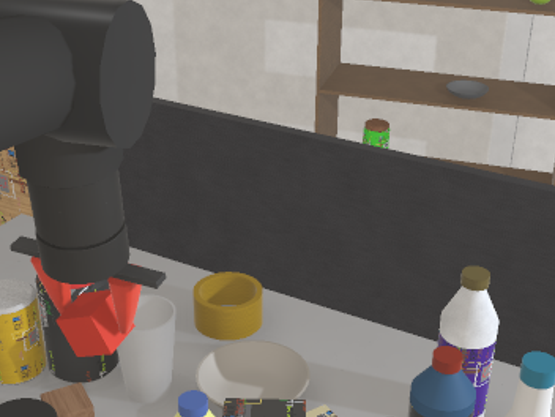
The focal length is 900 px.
Compare the surface at (x=221, y=262) with the surface at (x=333, y=373): which one is closer to the camera?
(1) the surface at (x=221, y=262)
(2) the surface at (x=333, y=373)
2
How much distance separates the camera from the can at pixel (x=10, y=330)?
(1) 191.9 cm
(2) 103.8 cm
2
Which of these two is further from the camera: the bowl at pixel (x=253, y=371), the surface at (x=232, y=202)?
(1) the bowl at pixel (x=253, y=371)
(2) the surface at (x=232, y=202)
2
I want to know how far the bowl at pixel (x=253, y=371) is from the can at pixel (x=10, y=330).
(1) 138.4 cm
(2) 82.4 cm
(3) 49.1 cm
(4) 29.3 cm
4
